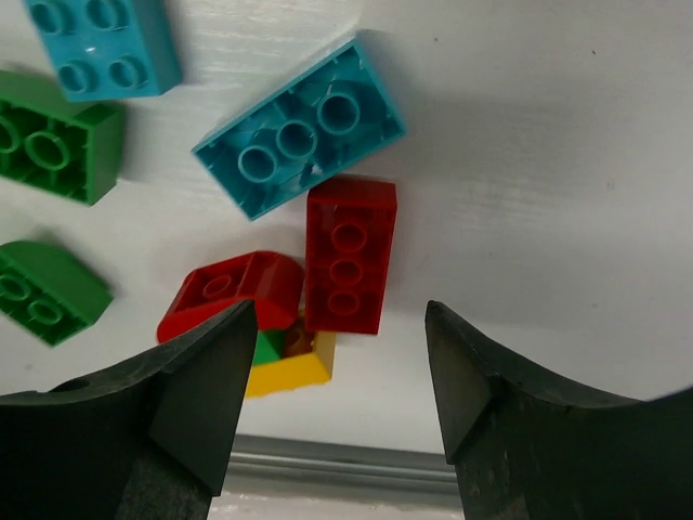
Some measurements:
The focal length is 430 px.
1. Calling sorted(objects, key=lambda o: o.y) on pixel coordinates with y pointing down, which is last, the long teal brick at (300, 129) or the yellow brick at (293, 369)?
The yellow brick
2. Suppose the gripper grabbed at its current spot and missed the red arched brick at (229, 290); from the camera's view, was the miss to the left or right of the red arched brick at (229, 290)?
Right
